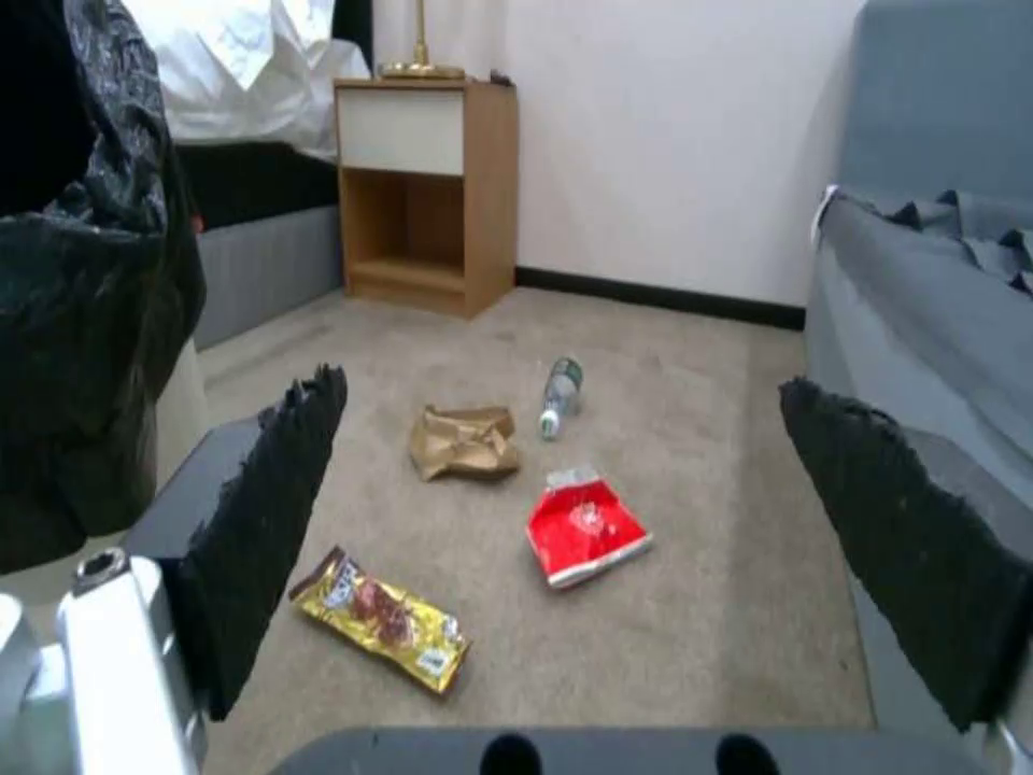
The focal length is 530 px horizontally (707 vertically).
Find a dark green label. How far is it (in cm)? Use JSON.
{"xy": [566, 371], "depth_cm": 95.3}
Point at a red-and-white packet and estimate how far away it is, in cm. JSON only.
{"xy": [584, 527], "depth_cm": 64.3}
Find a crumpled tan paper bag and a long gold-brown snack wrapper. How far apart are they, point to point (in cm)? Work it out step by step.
Crumpled tan paper bag: at (464, 441), depth ≈ 78.7 cm
Long gold-brown snack wrapper: at (380, 618), depth ≈ 55.2 cm
Offset across the image ≈ 13.9 cm
Depth offset = 78.7 - 55.2 = 23.5 cm
Total distance = sqrt(offset across the image^2 + depth offset^2) = sqrt(13.9^2 + 23.5^2) = 27.3 cm
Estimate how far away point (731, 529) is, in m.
0.715
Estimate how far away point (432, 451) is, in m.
0.789
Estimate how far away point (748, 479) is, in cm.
81.3
